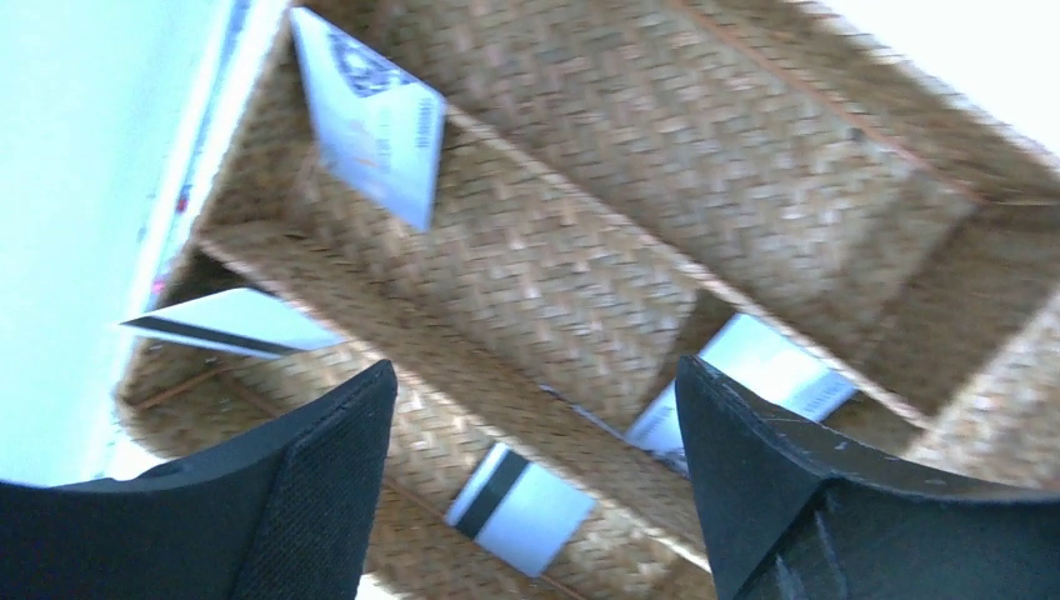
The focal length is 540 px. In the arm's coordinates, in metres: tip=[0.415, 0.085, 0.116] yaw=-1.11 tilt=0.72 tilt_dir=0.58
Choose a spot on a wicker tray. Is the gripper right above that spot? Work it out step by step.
Wicker tray: pixel (686, 181)
Spot straight below the gripper: (559, 310)
Offset right in the image ≈ 0.053 m
Offset up in the image ≈ 0.056 m
Image right, in the arm's axes = (cos(yaw), sin(yaw)) = (cos(-1.11), sin(-1.11)) = (0.445, -0.896)
Image up, in the arm's axes = (-sin(yaw), cos(yaw)) = (0.896, 0.445)
Move = offset right * image right + offset up * image up = 0.053 * (0.445, -0.896) + 0.056 * (0.896, 0.445) = (0.074, -0.023) m
Target = tip + move = (0.415, 0.085) + (0.074, -0.023) = (0.489, 0.062) m
Length of the move = sqrt(0.074^2 + (-0.023)^2) = 0.077 m
Lined up (within 0.02 m)? 0.077 >= 0.02, so no
